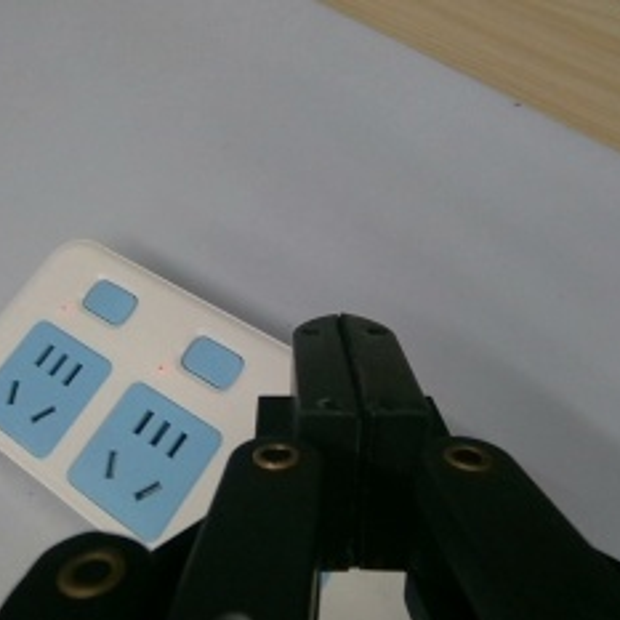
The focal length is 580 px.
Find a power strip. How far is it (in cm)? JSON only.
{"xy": [113, 379], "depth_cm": 17.2}
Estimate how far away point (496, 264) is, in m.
0.195
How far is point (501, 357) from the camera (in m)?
0.183
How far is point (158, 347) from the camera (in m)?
0.174
